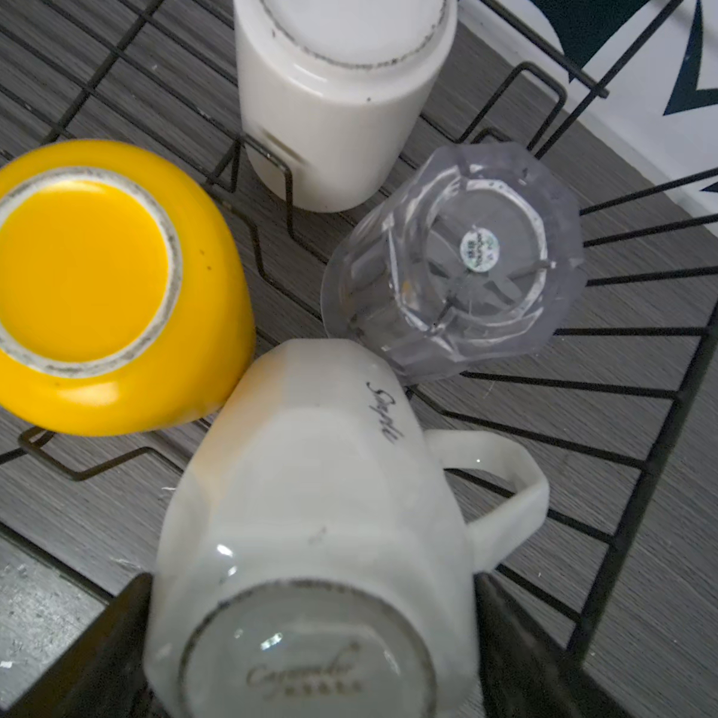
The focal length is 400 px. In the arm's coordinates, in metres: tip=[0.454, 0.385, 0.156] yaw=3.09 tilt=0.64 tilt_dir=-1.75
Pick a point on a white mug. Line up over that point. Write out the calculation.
White mug: at (321, 557)
Going straight down, the gripper lands at: (320, 591)
Gap right in the image ≈ -0.003 m
Gap up in the image ≈ 0.016 m
Image right, in the arm's axes = (cos(yaw), sin(yaw)) = (cos(3.09), sin(3.09)) = (-0.999, 0.052)
Image up, in the arm's axes = (-sin(yaw), cos(yaw)) = (-0.052, -0.999)
Move = gap right × image right + gap up × image up = -0.003 × (-0.999, 0.052) + 0.016 × (-0.052, -0.999) = (0.002, -0.016) m
New position = tip + move = (0.454, 0.385) + (0.002, -0.016) = (0.456, 0.369) m
Length of the move = √(0.002² + (-0.016)²) = 0.016 m
Lined up already (within 0.02 m)? 0.016 < 0.02, so yes
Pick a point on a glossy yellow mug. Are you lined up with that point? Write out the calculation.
Glossy yellow mug: at (85, 303)
Going straight down, the gripper lands at: (320, 591)
Gap right in the image ≈ -0.057 m
Gap up in the image ≈ 0.062 m
Image right, in the arm's axes = (cos(yaw), sin(yaw)) = (cos(3.09), sin(3.09)) = (-0.999, 0.052)
Image up, in the arm's axes = (-sin(yaw), cos(yaw)) = (-0.052, -0.999)
Move = gap right × image right + gap up × image up = -0.057 × (-0.999, 0.052) + 0.062 × (-0.052, -0.999) = (0.054, -0.065) m
New position = tip + move = (0.454, 0.385) + (0.054, -0.065) = (0.508, 0.320) m
Length of the move = √(0.054² + (-0.065)²) = 0.085 m
Lined up (within 0.02 m)? 0.085 ≥ 0.02, so no
